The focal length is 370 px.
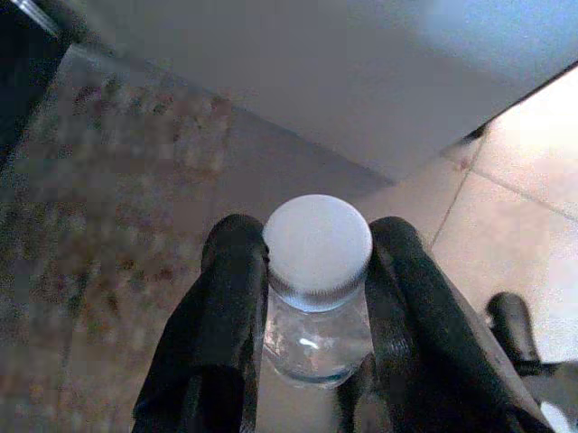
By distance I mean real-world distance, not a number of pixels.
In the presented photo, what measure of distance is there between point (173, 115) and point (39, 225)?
0.321 metres

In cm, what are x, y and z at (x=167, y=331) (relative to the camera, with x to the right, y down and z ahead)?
(-2.2, 2.1, 6.5)

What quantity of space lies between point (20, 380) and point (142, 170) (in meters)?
0.430

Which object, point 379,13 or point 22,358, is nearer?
point 379,13

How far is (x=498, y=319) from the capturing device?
2.005 ft

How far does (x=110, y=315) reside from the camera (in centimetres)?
65.2

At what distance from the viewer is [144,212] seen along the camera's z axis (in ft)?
2.183

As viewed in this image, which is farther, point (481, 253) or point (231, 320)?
point (481, 253)

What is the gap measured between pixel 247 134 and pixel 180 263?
26.2 centimetres

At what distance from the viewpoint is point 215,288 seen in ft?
0.224

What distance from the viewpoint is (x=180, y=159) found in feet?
2.202

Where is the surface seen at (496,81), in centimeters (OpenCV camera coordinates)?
(15.4, -10.0, 27.3)

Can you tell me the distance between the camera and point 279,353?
119mm

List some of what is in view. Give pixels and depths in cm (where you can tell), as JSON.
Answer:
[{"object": "clear bottle", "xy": [316, 337]}, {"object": "white cap", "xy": [316, 244], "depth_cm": 9.0}, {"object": "mottled brownish mat", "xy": [107, 207], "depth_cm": 67.0}]

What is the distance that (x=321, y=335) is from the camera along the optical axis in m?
0.111

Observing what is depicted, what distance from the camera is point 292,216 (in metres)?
0.096

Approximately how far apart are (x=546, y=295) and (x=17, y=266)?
0.937 m
